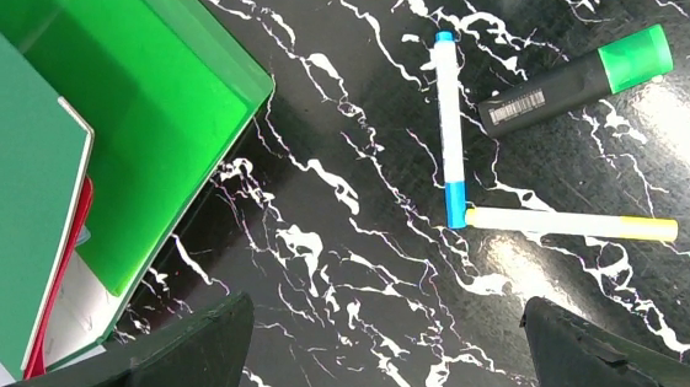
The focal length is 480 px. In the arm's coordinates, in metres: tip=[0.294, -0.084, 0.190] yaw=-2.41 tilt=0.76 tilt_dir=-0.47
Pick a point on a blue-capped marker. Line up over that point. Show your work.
Blue-capped marker: at (444, 53)
Where the gripper would land: (481, 230)
Gap right in the image ~ -0.026 m
Gap up in the image ~ 0.110 m
Image right, in the arm's axes = (cos(yaw), sin(yaw)) = (cos(-2.41), sin(-2.41)) = (-0.744, -0.668)
Image up, in the arm's axes = (-sin(yaw), cos(yaw)) = (0.668, -0.744)
Move = gap right * image right + gap up * image up = -0.026 * (-0.744, -0.668) + 0.110 * (0.668, -0.744) = (0.093, -0.064) m
Target = tip + move = (0.294, -0.084) + (0.093, -0.064) = (0.387, -0.148) m
Distance to move = sqrt(0.093**2 + (-0.064)**2) = 0.113 m
Already lined up (within 0.02 m)? 0.113 >= 0.02, so no
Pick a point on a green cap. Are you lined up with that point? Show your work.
Green cap: at (637, 58)
Where the gripper would land: (481, 230)
Gap right in the image ~ 0.083 m
Gap up in the image ~ 0.100 m
Image right, in the arm's axes = (cos(yaw), sin(yaw)) = (cos(-2.41), sin(-2.41)) = (-0.744, -0.668)
Image up, in the arm's axes = (-sin(yaw), cos(yaw)) = (0.668, -0.744)
Move = gap right * image right + gap up * image up = 0.083 * (-0.744, -0.668) + 0.100 * (0.668, -0.744) = (0.005, -0.130) m
Target = tip + move = (0.294, -0.084) + (0.005, -0.130) = (0.299, -0.214) m
Distance to move = sqrt(0.005**2 + (-0.130)**2) = 0.130 m
Lined up (within 0.02 m)? 0.130 >= 0.02, so no
